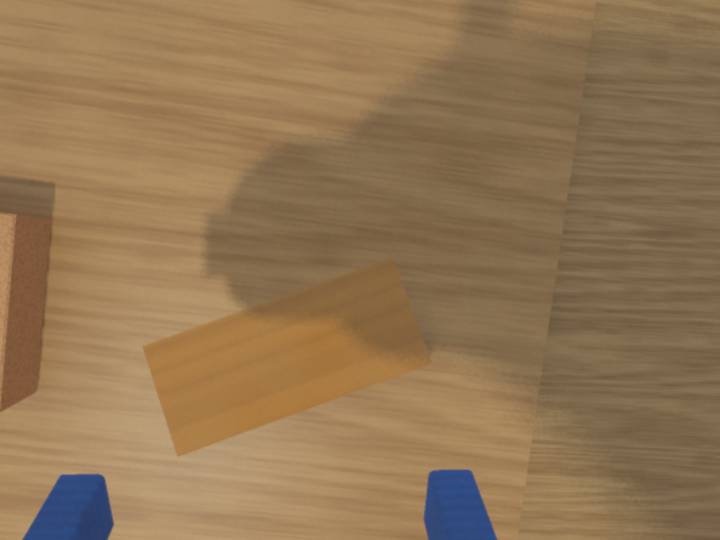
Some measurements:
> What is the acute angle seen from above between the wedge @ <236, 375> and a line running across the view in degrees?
19 degrees.
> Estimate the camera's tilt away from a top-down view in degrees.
8 degrees.
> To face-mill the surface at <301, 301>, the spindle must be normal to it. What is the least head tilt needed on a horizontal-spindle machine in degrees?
79 degrees.
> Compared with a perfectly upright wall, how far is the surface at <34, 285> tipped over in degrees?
0 degrees.
